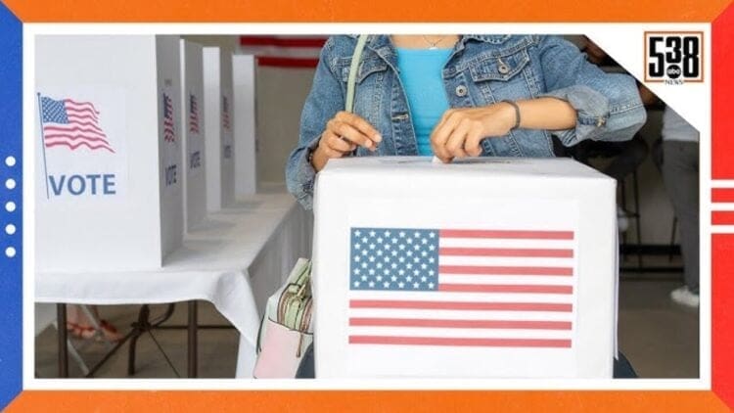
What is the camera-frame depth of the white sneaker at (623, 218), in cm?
568.4
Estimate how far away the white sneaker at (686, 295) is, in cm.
488.9
